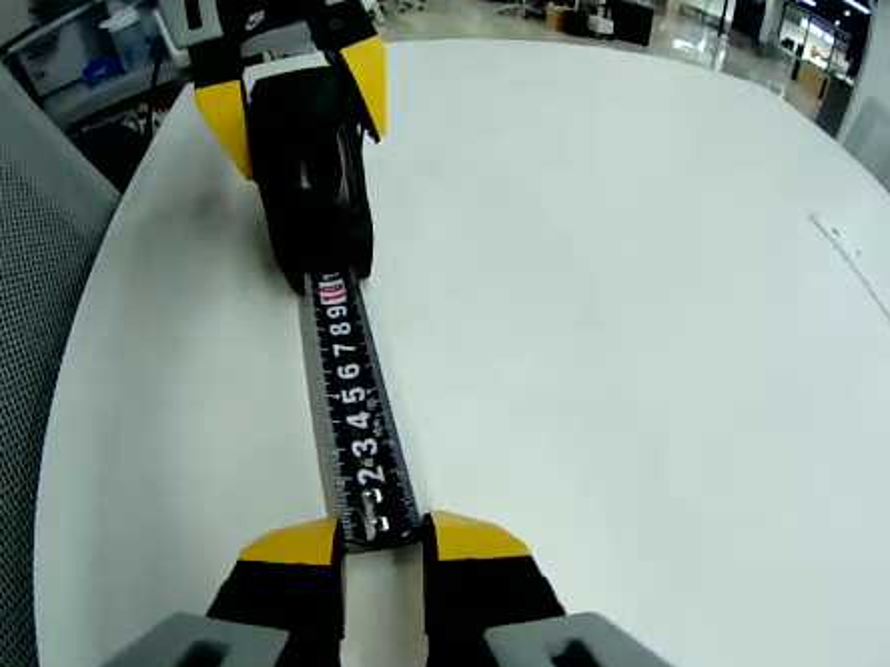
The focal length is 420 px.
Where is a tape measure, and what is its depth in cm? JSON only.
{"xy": [361, 449], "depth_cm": 12.8}
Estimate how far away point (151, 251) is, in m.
0.223
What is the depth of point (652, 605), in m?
0.097
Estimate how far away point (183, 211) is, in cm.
24.7
